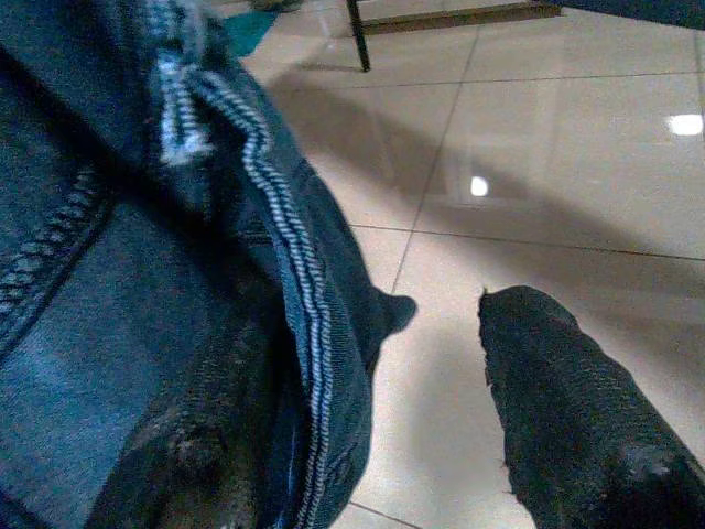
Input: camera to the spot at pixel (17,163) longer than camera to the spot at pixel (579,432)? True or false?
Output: true
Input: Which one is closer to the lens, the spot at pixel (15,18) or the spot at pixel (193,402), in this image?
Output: the spot at pixel (193,402)
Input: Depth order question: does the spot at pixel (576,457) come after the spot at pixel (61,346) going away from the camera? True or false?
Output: false
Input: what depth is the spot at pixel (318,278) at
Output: approximately 76 mm
